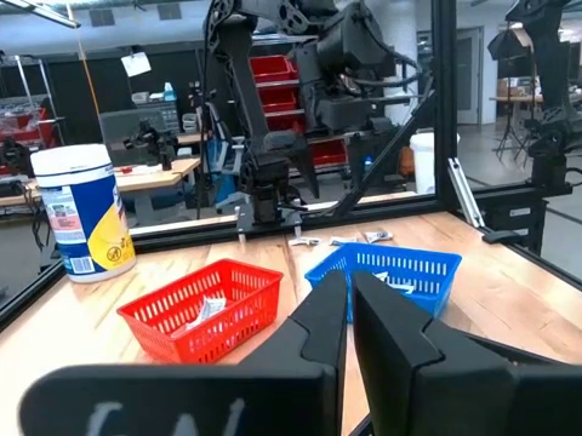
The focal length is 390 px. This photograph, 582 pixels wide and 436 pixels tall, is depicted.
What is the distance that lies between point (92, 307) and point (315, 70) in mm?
446

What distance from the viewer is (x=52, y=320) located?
54.5cm

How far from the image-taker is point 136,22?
4056 mm

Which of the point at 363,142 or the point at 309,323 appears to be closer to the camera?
the point at 309,323

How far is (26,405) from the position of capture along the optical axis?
0.122ft

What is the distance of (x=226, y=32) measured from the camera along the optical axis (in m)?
0.698

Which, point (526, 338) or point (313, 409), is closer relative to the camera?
point (313, 409)

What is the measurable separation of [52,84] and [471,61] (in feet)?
13.489

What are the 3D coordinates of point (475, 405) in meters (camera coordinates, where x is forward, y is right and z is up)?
(0.041, 0.020, -0.020)

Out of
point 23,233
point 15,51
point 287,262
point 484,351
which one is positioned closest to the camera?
point 484,351

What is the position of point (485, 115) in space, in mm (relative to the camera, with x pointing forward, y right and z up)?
(3994, 2048, 1078)

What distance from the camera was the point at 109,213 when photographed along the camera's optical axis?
0.633 meters

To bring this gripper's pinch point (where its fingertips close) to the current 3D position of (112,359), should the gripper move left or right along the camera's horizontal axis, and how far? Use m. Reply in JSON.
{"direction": "left", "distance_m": 0.211}

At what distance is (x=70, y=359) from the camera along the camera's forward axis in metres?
0.449

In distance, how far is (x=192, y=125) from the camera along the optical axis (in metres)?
4.026

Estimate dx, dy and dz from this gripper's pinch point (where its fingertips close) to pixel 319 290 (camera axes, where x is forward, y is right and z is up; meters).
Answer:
(-0.019, -0.010, 0.004)

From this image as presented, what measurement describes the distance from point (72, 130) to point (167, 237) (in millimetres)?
3709

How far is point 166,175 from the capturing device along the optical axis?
1.900 m

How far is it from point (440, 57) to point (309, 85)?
1.157ft

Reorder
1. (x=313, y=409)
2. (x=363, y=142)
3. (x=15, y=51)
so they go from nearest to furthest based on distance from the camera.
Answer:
(x=313, y=409) < (x=363, y=142) < (x=15, y=51)

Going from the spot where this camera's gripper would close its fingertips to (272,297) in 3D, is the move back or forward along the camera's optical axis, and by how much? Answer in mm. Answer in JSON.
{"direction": "forward", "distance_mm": 338}

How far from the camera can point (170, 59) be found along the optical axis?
4.021m

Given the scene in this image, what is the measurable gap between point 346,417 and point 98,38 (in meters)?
4.620

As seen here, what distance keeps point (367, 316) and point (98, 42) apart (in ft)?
15.480

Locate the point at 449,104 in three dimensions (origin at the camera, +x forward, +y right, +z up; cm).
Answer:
(73.9, 30.6, 21.9)

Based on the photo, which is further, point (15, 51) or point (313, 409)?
point (15, 51)

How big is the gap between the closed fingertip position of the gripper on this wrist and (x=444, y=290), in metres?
0.304
